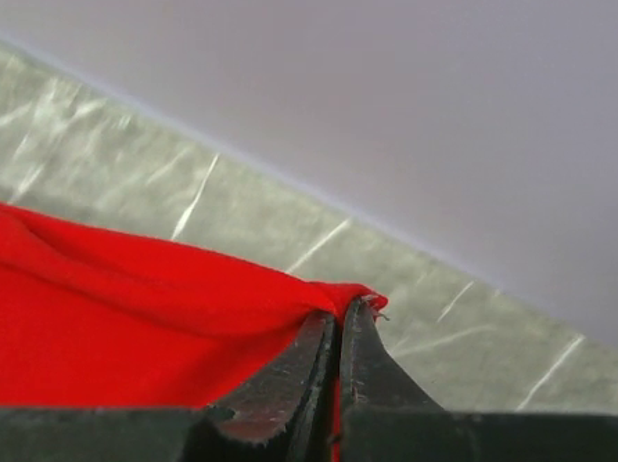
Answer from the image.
> How far from the camera would you say point <559, 74> is?
A. 0.251 meters B. 0.529 meters
A
> Which one's further back, point <175, 89> or point <534, 282>?
A. point <534, 282> B. point <175, 89>
B
> What's the distance to point <593, 246> from the camera position?
A. 1.651 meters B. 0.279 meters C. 0.913 meters D. 0.505 meters
B
> Quick one: depth of point <153, 104>?
A. 0.202 meters B. 1.148 meters C. 0.644 meters D. 0.361 meters
D
> Camera distance of point <532, 259>?
A. 0.631 meters B. 0.295 meters
B
> how far apart point <153, 104> and point <175, 89>
A. 0.019 meters B. 0.039 meters
A
> From where this photo was taken, how far away is point <541, 98>?
A. 0.261 meters B. 0.179 meters
A
> Length of the straight line joining point <534, 282> and point <532, 259>?
A. 0.025 meters B. 0.014 meters C. 0.045 meters
B
